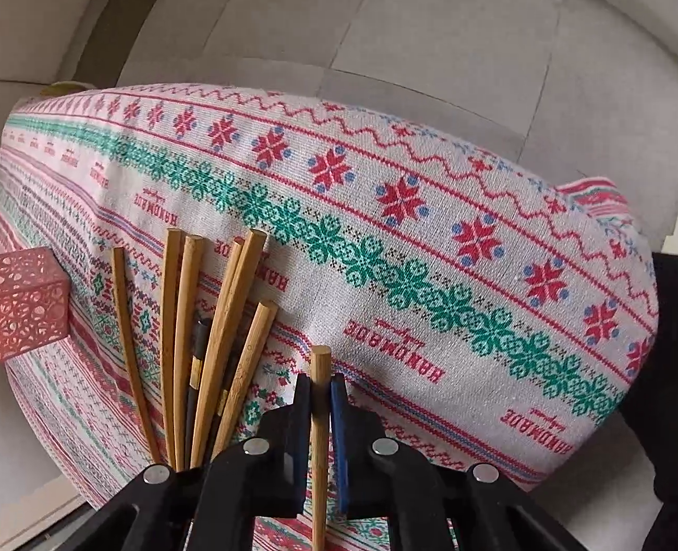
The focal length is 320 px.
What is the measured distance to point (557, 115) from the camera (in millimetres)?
311

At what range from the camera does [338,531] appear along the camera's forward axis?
0.13 m

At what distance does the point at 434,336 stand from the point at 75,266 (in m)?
0.25

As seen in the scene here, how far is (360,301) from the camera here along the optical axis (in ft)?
0.35

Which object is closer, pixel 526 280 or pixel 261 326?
pixel 526 280

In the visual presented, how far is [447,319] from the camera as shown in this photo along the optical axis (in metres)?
0.10

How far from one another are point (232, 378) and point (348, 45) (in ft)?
1.53

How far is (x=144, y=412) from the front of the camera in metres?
0.17

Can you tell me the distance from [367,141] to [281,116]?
0.04m

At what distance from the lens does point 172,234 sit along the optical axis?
13.2 cm

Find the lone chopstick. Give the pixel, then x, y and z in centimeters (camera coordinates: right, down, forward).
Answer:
(320, 462), at (-0.7, 7.7, 11.7)

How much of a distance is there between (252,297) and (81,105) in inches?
8.62

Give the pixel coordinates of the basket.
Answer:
(16,312)

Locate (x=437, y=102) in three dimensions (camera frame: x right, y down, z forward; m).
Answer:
(0.130, -0.229, 0.364)

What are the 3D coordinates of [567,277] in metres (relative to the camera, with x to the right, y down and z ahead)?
(0.071, -0.001, 0.082)

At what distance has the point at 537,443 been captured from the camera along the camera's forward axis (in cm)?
9.0

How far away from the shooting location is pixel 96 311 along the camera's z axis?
0.17 metres

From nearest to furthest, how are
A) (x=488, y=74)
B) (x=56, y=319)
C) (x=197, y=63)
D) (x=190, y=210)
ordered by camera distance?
(x=190, y=210) → (x=56, y=319) → (x=488, y=74) → (x=197, y=63)

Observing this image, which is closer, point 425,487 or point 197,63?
point 425,487
